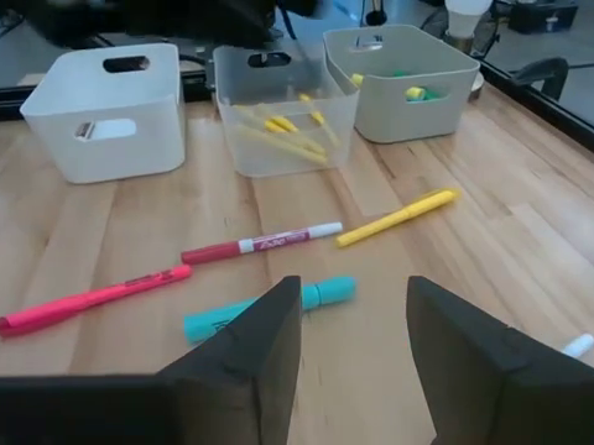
the surface at <306, 325> z distance from camera: 27.9 centimeters
depth to the surface at <412, 85>: 41.4 centimeters
distance between the surface at <186, 336> and the surface at <412, 85>: 32.6 centimeters
the surface at <499, 187> depth value: 39.3 centimeters
the surface at <490, 29> observed depth: 269.1 centimeters
